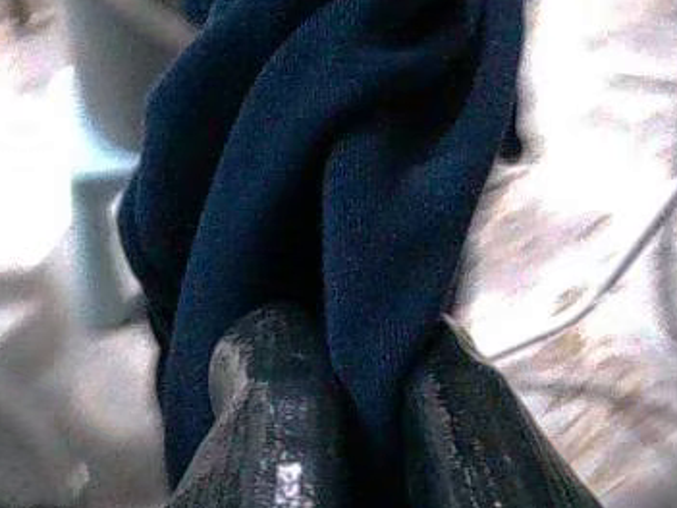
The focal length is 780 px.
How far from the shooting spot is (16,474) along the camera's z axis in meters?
0.50

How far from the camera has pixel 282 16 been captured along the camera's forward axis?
10.1cm

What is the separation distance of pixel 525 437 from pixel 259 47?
0.198ft

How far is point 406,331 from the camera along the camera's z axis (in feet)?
0.24

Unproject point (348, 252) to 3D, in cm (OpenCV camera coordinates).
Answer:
(0.1, 0.0, 7.9)

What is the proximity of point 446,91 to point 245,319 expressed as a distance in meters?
0.04

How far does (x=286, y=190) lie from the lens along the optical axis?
0.09 meters

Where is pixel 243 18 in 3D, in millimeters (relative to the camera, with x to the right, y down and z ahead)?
(-12, -30, 102)

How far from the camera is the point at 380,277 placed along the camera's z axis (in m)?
0.08

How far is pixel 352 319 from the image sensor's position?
7.5 cm

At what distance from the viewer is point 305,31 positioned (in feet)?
0.31

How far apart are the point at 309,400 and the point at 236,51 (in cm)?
5.4

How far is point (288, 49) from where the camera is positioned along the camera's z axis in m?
0.10

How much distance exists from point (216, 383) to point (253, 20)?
0.05m

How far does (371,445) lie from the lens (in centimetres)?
6.9

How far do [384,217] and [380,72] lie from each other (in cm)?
1.8

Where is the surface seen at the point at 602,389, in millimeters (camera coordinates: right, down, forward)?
(401, 208, 1193)

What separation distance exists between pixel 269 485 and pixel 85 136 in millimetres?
1074
